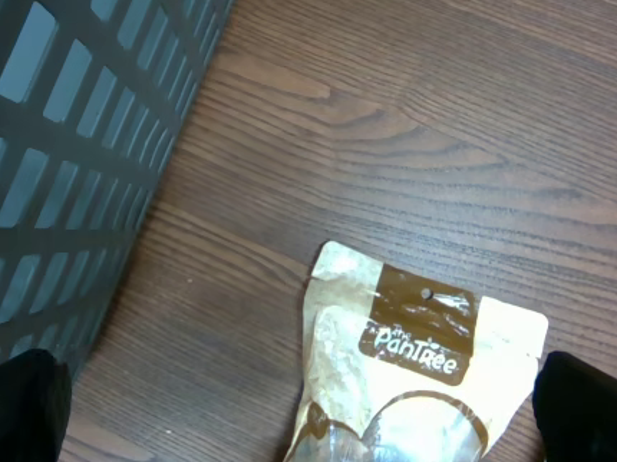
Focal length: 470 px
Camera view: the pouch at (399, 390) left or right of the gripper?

right

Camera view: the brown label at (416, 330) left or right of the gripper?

right

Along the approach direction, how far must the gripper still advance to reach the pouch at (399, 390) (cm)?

15.0

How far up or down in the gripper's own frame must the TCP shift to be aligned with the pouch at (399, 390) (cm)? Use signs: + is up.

-16.4

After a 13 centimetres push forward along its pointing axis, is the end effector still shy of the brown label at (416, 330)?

yep

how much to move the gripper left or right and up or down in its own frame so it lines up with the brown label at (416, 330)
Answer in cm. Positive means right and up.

8.5, -12.9

